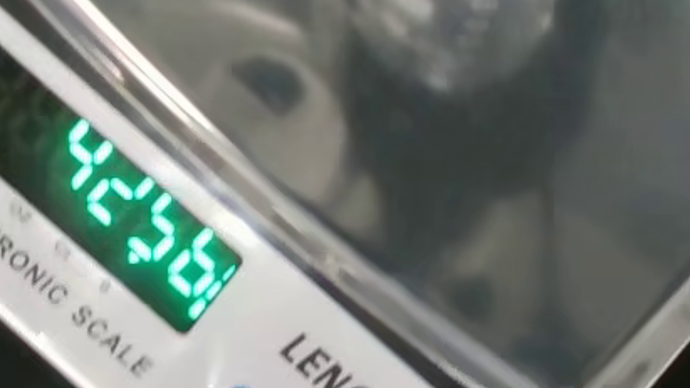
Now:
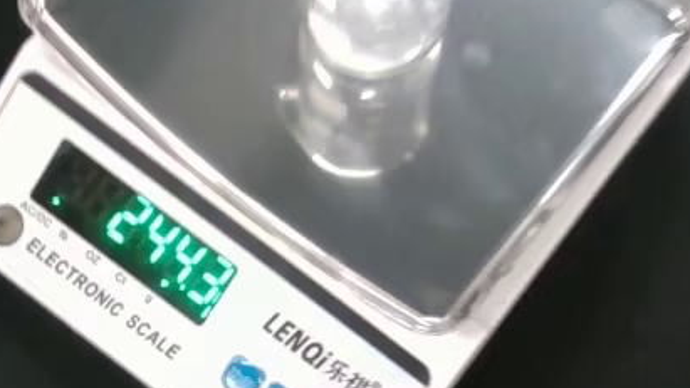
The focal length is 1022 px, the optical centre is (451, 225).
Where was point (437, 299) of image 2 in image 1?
[566, 362]
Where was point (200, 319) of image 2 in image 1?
[185, 324]
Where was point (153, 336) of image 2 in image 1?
[112, 341]
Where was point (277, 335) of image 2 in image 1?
[302, 366]
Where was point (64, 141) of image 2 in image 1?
out of view
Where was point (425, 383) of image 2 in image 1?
out of view
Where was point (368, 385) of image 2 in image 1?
out of view
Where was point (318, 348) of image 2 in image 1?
out of view
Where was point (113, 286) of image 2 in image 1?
[51, 260]
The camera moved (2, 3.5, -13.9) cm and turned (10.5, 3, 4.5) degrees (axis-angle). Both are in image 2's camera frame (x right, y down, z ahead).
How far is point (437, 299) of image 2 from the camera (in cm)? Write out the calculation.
Same point in image 1: (566, 362)
Lens distortion: small
Without the rotation = (566, 362) rotated by (-10.5, -3, -4.5) degrees = (534, 551)
Disparity in y = 551 - 299 = 252 px
Pixels from centre = 551 - 225 = 326 px
Depth = (focal length × move down - pixels from centre × move ahead) / disparity = (1022 × 3.5 - 326 × (-13.9)) / 252 = (3577 - (-4531.4)) / 252 = 8108.4 / 252 = 32.2 cm
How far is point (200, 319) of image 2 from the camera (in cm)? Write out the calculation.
Same point in image 1: (185, 324)
Lens distortion: small
Without the rotation = (185, 324) rotated by (-10.5, -3, -4.5) degrees = (132, 546)
Disparity in y = 546 - 319 = 227 px
Pixels from centre = 546 - 225 = 321 px
Depth = (focal length × move down - pixels from centre × move ahead) / disparity = (1022 × 3.5 - 321 × (-13.9)) / 227 = (3577 - (-4461.9)) / 227 = 8038.9 / 227 = 35.4 cm
